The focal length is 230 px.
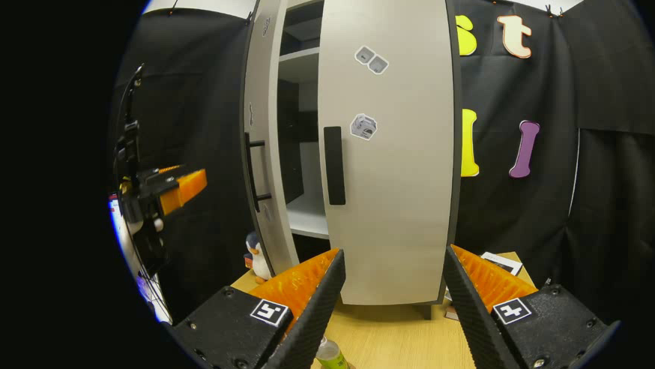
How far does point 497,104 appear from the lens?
2.267 feet

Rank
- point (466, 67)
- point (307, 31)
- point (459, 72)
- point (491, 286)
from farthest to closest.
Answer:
point (466, 67) → point (307, 31) → point (459, 72) → point (491, 286)

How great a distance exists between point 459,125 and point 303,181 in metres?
0.55

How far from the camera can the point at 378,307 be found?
59.6 cm

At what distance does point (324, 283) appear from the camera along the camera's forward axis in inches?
4.53

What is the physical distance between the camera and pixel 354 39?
1.079ft

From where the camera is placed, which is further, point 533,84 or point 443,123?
point 533,84

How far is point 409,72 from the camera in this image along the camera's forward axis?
13.16 inches

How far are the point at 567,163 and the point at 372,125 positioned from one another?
3.514ft

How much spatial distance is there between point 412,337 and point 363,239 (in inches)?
14.44

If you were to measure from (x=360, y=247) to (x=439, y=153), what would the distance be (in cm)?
26.3

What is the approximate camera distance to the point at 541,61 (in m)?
0.51

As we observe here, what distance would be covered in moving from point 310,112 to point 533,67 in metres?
1.03

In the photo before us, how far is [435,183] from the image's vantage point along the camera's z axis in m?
0.39

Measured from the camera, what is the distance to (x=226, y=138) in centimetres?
100.9

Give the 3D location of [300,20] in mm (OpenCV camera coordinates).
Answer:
(-122, -494, 450)

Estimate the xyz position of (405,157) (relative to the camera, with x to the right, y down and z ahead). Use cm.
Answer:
(13.8, -5.4, 38.4)

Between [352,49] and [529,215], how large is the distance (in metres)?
1.11

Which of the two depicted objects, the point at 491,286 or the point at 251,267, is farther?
the point at 251,267

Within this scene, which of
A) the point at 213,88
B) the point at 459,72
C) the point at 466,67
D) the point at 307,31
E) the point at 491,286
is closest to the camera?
the point at 491,286

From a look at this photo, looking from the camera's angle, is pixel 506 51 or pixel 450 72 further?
pixel 506 51

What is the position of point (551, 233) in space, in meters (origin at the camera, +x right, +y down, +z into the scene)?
(1.132, 0.333, 0.701)

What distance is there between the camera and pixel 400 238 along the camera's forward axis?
432 millimetres
